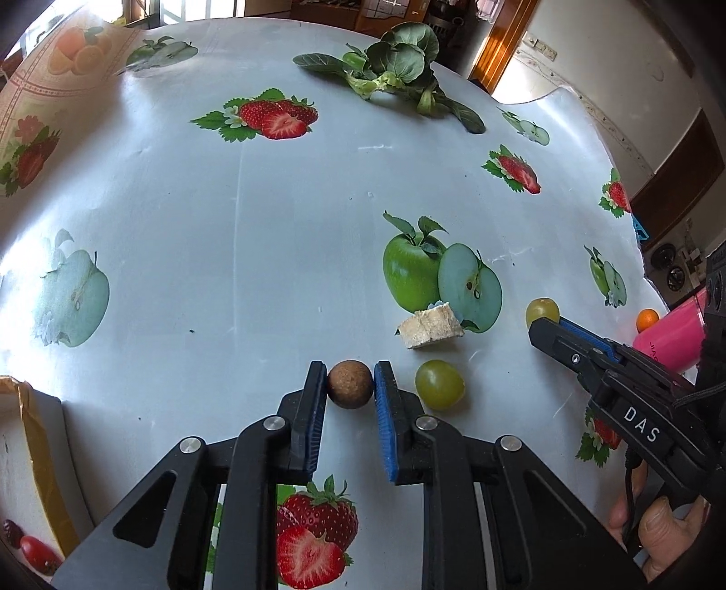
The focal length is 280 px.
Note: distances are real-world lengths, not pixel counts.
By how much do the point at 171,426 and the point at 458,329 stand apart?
15.0cm

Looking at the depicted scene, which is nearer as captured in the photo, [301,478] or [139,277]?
[301,478]

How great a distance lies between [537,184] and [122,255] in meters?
0.390

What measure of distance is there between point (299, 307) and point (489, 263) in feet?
0.457

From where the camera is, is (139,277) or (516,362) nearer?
(139,277)

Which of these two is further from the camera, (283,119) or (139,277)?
(283,119)

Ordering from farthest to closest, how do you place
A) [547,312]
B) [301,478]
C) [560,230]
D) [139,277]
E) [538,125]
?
[538,125] > [560,230] > [547,312] > [139,277] > [301,478]

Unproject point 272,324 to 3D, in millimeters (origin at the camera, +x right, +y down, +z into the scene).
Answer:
(-39, 13, 136)

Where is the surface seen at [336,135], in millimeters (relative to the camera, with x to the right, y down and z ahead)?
(-10, -121, 184)

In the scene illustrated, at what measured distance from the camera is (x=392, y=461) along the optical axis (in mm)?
69

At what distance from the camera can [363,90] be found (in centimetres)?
20.6

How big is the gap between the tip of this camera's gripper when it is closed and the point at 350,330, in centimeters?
2.3

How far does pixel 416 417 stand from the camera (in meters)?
0.084

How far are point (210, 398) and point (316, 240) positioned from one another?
101 millimetres

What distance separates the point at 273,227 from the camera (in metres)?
0.150

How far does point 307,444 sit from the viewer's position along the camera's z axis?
0.245ft

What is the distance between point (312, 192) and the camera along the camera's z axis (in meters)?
0.162

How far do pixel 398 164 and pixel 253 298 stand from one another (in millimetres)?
145

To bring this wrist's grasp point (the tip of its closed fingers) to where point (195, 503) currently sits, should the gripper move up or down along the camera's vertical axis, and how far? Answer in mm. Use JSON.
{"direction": "down", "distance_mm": 18}

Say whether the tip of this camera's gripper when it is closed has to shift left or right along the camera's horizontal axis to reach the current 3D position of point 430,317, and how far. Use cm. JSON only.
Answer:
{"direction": "right", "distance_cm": 3.9}

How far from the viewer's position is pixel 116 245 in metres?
0.124

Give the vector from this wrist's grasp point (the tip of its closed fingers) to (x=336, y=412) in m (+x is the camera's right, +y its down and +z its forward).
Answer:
(-0.006, 0.021, -0.003)

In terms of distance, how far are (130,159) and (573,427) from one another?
376mm

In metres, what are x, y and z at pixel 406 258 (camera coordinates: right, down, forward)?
(0.035, -0.024, 0.165)

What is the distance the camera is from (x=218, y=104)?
163 mm

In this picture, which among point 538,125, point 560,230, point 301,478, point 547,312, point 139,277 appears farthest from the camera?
point 538,125

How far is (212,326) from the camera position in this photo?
0.129m
